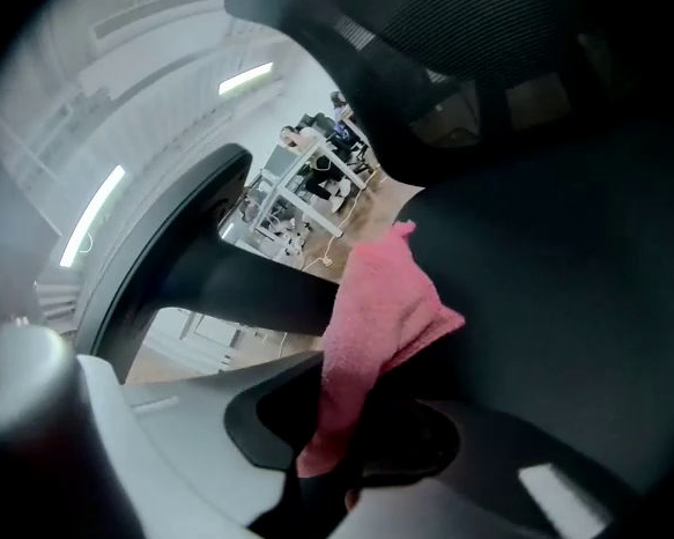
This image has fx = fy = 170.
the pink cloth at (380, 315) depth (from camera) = 78 mm
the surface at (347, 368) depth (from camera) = 75 mm
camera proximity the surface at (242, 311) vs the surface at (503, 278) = the surface at (503, 278)
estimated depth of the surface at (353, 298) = 84 mm
